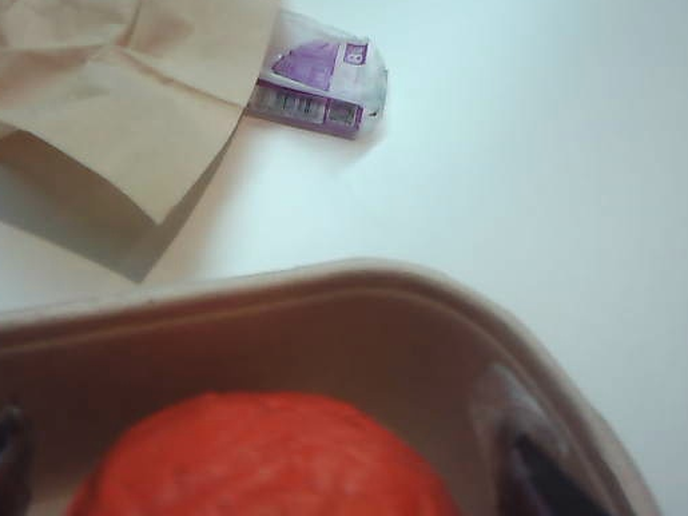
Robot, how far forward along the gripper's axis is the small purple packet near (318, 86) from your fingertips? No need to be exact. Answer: 17 centimeters more.
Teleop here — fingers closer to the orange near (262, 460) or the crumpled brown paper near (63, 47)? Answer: That's the orange.
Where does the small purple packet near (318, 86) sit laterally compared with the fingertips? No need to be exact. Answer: Around 1 centimeter to the right.
